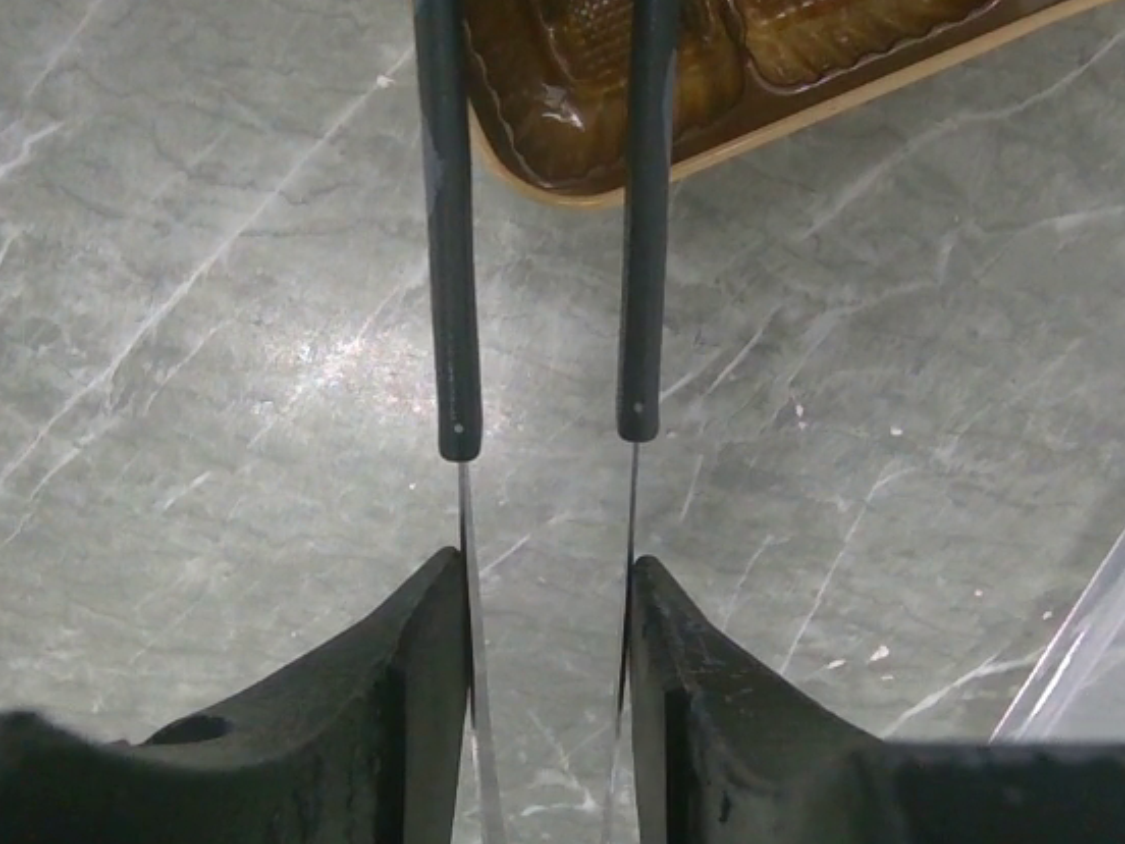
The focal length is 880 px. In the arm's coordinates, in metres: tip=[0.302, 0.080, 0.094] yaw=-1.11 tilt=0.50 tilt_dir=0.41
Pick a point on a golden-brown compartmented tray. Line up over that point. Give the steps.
Golden-brown compartmented tray: at (804, 39)
Spot straight below the gripper: (559, 406)
Offset right in the picture ≈ 0.050 m
Offset up in the picture ≈ 0.086 m
Picture right, in the arm's axes = (cos(yaw), sin(yaw)) = (cos(-1.11), sin(-1.11)) = (0.445, -0.896)
Picture up, in the arm's axes = (-sin(yaw), cos(yaw)) = (0.896, 0.445)
Move = offset right × picture right + offset up × picture up = 0.050 × (0.445, -0.896) + 0.086 × (0.896, 0.445) = (0.099, -0.007) m
New position = tip + move = (0.302, 0.080) + (0.099, -0.007) = (0.401, 0.073) m
Length of the move = √(0.099² + (-0.007)²) = 0.099 m
Lined up already (within 0.02 m)? 0.099 ≥ 0.02, so no
